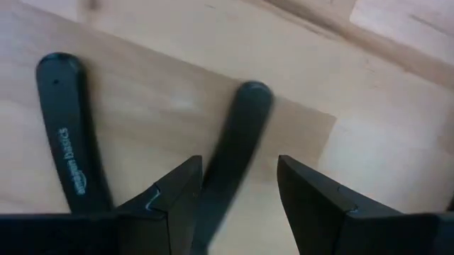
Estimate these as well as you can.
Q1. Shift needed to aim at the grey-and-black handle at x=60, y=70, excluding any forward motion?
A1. 8.1 cm to the left, then 4.3 cm up

